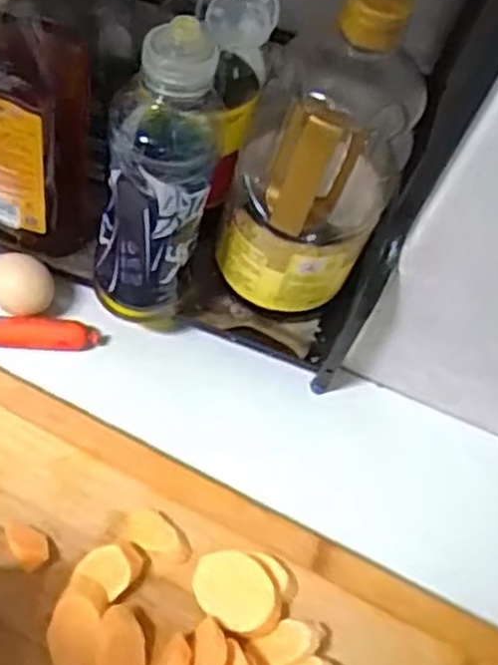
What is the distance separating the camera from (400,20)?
38.7cm

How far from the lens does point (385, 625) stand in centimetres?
51.0

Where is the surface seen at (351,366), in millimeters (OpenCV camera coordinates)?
(71, 22, 583)

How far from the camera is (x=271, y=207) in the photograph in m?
0.494

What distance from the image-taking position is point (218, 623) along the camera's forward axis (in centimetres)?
47.6

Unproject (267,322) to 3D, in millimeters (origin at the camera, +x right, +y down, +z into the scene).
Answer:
(13, -8, 588)

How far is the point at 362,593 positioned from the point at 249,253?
0.721ft

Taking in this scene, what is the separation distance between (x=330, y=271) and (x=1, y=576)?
0.920 ft

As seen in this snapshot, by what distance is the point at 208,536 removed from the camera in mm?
507

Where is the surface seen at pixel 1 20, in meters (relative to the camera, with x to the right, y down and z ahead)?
(-0.143, -0.180, 0.427)

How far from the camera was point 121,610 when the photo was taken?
464 millimetres

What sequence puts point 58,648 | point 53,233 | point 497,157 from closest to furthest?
point 497,157, point 58,648, point 53,233

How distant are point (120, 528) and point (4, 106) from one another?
0.269 meters

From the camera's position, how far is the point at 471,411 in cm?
58.9

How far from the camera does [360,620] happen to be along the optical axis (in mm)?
507

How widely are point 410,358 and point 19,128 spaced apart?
30.7 cm

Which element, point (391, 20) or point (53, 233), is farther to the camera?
point (53, 233)

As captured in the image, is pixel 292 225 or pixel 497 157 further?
pixel 292 225

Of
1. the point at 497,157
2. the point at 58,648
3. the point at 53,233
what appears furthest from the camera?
the point at 53,233

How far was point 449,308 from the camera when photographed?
0.494 meters

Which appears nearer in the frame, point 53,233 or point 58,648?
point 58,648

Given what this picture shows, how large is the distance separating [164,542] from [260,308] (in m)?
0.180

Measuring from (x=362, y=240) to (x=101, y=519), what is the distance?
242 mm
